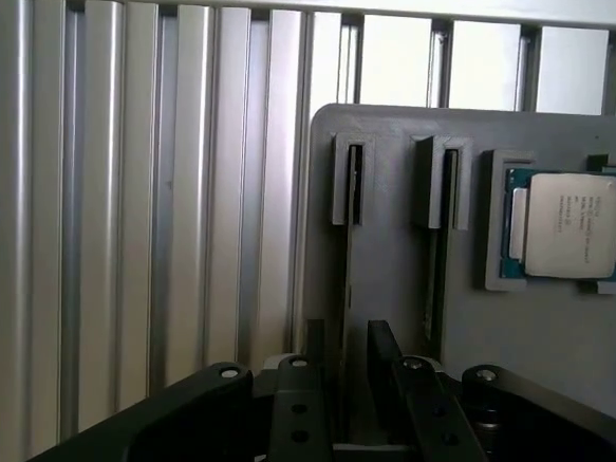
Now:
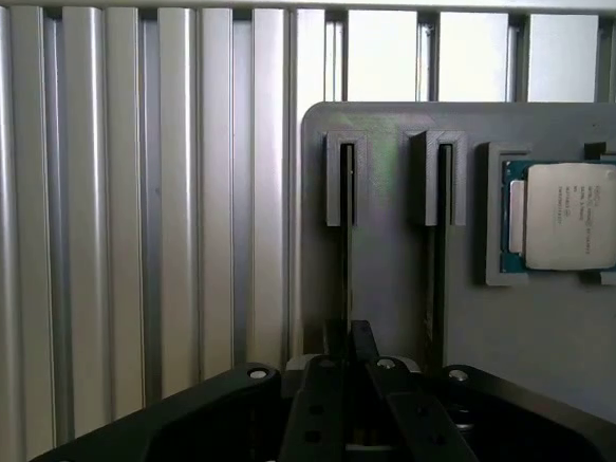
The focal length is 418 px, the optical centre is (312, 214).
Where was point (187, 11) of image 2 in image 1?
[206, 9]
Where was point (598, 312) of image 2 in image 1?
[594, 320]
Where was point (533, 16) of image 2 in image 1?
[544, 28]
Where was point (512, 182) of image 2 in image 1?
[515, 189]
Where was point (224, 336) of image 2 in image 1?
[229, 327]
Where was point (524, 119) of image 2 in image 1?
[529, 129]
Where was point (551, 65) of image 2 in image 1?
[559, 76]
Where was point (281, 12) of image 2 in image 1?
[299, 14]
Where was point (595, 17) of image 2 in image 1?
[605, 32]
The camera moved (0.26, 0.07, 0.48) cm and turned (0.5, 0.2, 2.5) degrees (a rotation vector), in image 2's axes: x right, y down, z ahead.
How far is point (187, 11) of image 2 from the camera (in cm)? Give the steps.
Match in image 1: (206, 9)
Lens distortion: small
Corrected for the turn = (206, 9) rotated by (-0.5, -0.2, -2.5) degrees = (196, 18)
Parallax in x = 196 − 187 = 9 px, too small to triangulate
Depth ≈ 17.6 cm
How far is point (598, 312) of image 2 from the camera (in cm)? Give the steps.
Match in image 1: (594, 320)
Lens distortion: small
Corrected for the turn = (594, 320) rotated by (-0.5, -0.2, -2.5) degrees = (597, 311)
Parallax in x = 597 − 598 = -1 px, too small to triangulate
Depth ≈ 17.8 cm
